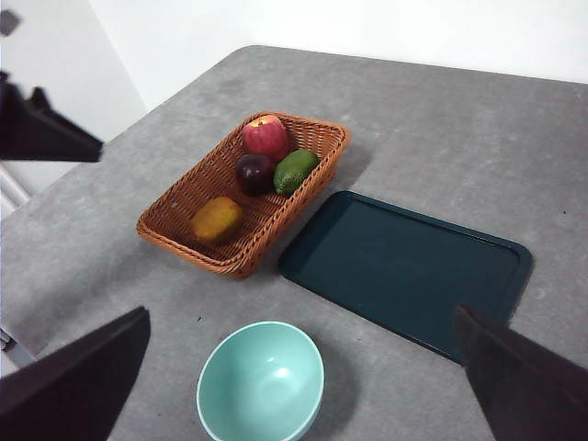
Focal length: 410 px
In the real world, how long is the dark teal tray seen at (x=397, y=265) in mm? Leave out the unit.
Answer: 266
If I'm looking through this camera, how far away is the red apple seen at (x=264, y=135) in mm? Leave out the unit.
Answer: 614
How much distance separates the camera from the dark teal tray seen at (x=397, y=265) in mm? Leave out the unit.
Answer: 495
